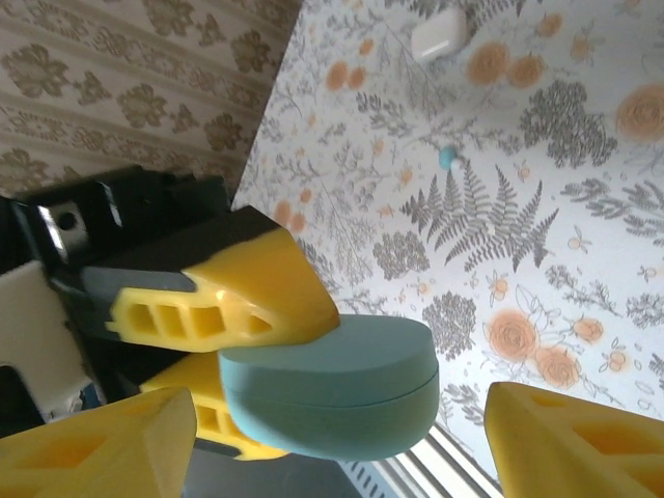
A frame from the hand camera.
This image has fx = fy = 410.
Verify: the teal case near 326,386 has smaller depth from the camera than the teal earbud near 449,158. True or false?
true

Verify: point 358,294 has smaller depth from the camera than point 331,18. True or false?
true

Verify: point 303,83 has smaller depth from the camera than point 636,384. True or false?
false

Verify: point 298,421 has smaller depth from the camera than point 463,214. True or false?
true

